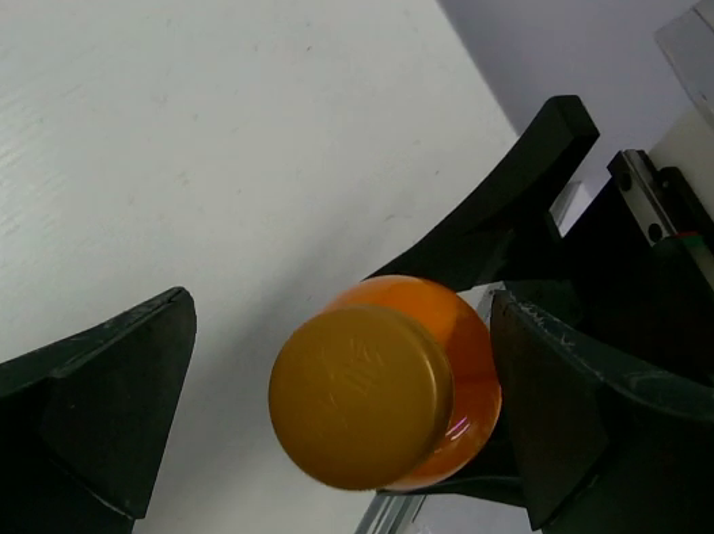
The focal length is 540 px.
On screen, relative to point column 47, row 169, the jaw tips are lower.
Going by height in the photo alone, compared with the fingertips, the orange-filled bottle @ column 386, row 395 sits lower.
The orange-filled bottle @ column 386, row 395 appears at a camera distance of 12cm.
